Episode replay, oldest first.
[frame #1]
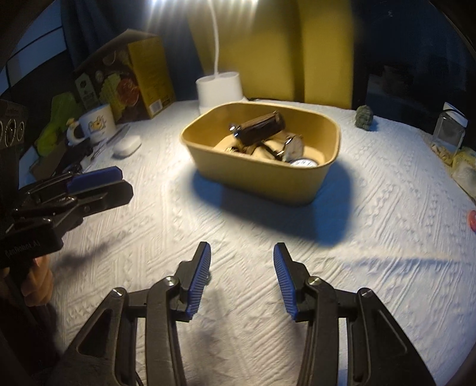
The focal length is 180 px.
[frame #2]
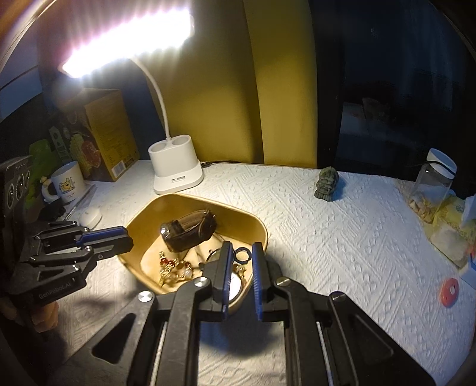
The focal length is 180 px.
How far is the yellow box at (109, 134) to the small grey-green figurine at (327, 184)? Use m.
0.479
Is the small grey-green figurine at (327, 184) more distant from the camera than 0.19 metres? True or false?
true
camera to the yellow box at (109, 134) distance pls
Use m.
0.339
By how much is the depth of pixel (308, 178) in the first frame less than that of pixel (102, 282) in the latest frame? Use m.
0.049
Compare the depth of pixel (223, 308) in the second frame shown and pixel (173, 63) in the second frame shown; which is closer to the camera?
pixel (223, 308) in the second frame shown
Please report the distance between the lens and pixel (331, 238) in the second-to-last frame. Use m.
0.146
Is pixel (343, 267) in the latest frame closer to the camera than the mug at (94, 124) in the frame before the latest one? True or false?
true
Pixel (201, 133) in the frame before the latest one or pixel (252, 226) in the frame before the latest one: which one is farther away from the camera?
pixel (201, 133) in the frame before the latest one
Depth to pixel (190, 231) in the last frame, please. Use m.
0.186
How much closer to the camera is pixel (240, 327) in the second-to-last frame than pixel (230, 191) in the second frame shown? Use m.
0.207
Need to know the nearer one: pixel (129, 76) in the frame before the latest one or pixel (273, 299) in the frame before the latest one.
pixel (273, 299) in the frame before the latest one
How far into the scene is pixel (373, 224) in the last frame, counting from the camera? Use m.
0.220
